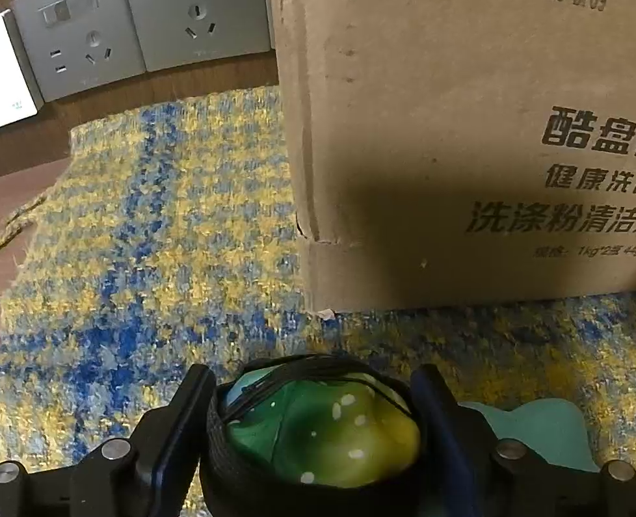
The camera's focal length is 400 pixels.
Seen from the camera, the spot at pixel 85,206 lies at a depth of 8.4 inches.
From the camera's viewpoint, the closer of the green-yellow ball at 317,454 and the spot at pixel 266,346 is the green-yellow ball at 317,454.
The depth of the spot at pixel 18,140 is 9.8 inches.
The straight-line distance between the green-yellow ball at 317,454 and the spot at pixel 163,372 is 3.6 inches.
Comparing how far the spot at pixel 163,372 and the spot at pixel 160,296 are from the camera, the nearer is the spot at pixel 163,372.
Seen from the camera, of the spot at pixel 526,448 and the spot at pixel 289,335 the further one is the spot at pixel 289,335.
